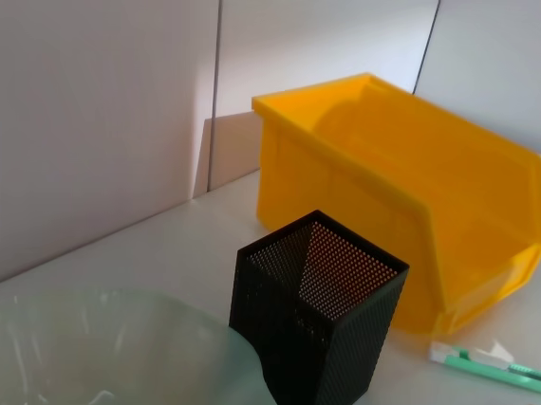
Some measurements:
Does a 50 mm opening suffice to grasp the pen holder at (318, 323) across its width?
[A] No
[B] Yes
A
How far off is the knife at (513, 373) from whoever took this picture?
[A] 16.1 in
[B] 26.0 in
A
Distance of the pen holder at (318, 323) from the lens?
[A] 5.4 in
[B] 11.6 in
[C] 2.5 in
B
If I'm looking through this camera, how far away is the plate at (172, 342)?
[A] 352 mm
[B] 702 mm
A
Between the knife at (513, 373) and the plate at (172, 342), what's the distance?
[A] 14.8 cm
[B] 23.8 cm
B
